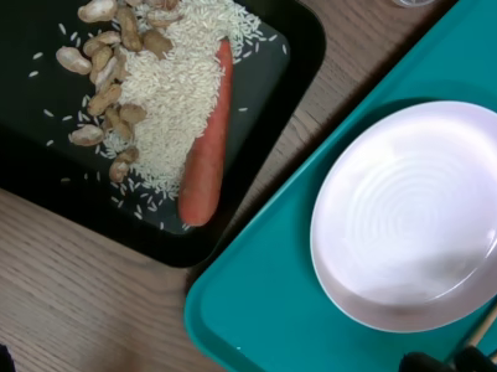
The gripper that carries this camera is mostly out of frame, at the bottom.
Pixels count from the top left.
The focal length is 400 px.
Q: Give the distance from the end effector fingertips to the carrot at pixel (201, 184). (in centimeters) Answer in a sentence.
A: The distance separating the carrot at pixel (201, 184) from the fingertips is 19.4 centimeters.
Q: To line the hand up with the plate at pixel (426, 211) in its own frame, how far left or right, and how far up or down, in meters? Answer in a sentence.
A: The in-plane displacement from the gripper axis to the plate at pixel (426, 211) amounts to 0.179 meters right and 0.062 meters down.
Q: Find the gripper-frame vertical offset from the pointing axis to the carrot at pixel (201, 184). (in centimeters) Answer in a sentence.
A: The gripper's vertical error to the carrot at pixel (201, 184), expressed in its own frame, is 2.6 centimeters down.
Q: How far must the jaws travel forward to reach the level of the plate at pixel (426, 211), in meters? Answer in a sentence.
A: The fingertips would come level with the plate at pixel (426, 211) after a forward move of 0.227 meters.
